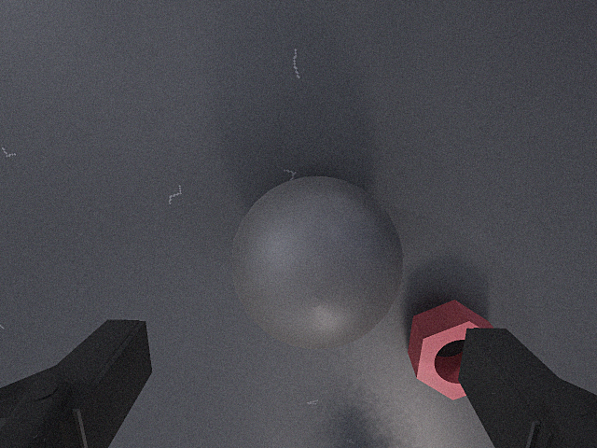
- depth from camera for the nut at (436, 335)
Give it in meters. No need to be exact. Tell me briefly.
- The depth is 0.15 metres.
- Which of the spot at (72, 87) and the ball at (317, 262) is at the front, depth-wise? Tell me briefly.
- The closer one is the ball at (317, 262).
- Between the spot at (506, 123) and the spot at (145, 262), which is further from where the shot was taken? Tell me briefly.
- That's the spot at (145, 262).
